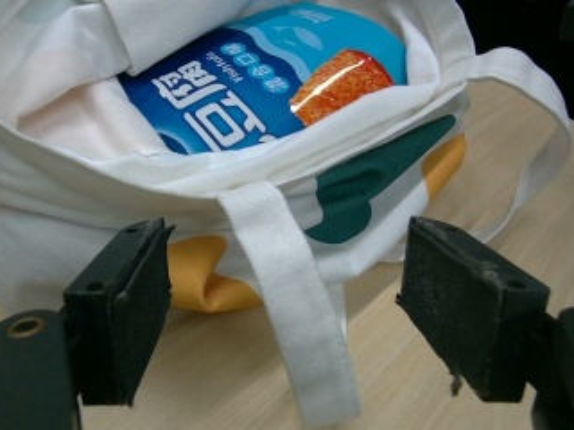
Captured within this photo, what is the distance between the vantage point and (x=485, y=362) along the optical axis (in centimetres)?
7.5

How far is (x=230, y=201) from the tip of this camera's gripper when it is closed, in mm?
38

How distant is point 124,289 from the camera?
0.232ft

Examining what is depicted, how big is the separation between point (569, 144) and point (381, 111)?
0.139 meters

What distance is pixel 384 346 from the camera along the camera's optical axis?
23.6cm

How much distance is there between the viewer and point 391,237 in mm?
235

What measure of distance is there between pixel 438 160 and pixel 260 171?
0.452ft

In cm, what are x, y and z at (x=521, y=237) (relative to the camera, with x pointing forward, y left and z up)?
(32.7, -18.7, -1.8)

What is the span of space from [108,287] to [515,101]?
0.535m

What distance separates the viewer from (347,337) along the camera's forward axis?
234 mm

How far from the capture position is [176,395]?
19.1 centimetres

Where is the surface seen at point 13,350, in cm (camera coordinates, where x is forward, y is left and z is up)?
(5.7, 4.3, -2.1)

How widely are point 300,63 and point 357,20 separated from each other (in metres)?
0.069

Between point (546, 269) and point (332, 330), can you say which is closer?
point (332, 330)

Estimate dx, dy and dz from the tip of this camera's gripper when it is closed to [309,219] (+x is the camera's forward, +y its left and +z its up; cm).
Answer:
(9.0, -1.1, 0.5)

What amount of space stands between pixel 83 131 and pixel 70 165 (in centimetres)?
7.2

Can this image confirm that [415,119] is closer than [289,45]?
Yes

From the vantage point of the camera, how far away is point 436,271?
89 millimetres

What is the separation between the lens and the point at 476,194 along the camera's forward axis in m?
0.350

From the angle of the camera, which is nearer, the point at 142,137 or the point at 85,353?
the point at 85,353

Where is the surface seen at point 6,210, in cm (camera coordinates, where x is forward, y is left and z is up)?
(15.4, 11.8, 0.2)

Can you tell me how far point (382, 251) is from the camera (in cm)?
23.1

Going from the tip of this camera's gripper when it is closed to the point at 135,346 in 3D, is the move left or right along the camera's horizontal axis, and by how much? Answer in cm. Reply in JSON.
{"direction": "left", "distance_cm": 3.0}

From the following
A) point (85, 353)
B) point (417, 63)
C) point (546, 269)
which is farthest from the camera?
point (546, 269)

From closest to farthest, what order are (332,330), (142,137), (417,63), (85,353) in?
(85,353) → (332,330) → (142,137) → (417,63)

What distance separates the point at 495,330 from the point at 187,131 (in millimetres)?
187

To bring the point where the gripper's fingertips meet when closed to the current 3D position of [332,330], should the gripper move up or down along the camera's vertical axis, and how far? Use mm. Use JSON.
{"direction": "down", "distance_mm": 34}
